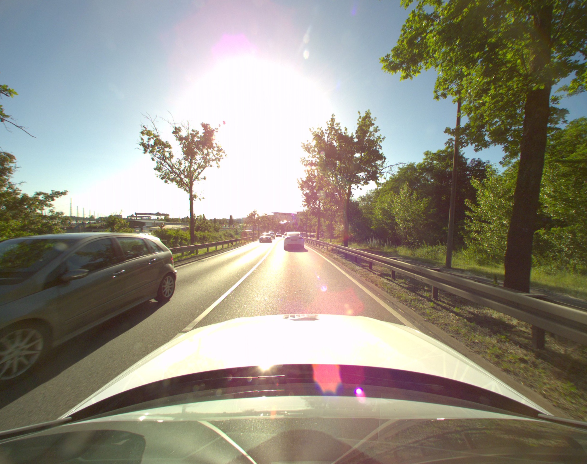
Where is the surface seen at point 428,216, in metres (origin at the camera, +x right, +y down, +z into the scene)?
(13.41, -1.44, 22.53)

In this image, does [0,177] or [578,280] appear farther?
[0,177]

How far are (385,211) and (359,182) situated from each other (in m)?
10.4

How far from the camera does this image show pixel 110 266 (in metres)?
3.62

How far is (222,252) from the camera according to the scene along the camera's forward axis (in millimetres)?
16995

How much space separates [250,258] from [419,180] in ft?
84.3

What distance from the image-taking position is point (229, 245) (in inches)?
903

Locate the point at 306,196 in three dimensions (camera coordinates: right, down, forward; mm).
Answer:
(1003, -3985, 25669)

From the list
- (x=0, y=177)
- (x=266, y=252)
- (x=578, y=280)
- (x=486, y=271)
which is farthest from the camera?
(x=266, y=252)

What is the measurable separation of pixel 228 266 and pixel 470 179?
90.5ft

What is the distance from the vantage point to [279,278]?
24.2ft

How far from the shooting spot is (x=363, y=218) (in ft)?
104

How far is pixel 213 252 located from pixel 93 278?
12.8 metres

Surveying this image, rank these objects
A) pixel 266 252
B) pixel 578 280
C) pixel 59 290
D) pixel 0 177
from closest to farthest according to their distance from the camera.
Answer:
pixel 59 290 < pixel 578 280 < pixel 0 177 < pixel 266 252

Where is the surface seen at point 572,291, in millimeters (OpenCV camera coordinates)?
(6795, 1474, 5433)

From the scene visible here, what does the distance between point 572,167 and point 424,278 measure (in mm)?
14405

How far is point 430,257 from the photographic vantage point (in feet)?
42.8

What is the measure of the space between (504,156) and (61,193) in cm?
1879

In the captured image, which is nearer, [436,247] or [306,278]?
[306,278]

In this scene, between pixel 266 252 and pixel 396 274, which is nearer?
pixel 396 274

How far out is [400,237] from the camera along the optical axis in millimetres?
20525

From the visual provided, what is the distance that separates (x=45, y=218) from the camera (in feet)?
34.5

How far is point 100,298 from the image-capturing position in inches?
129
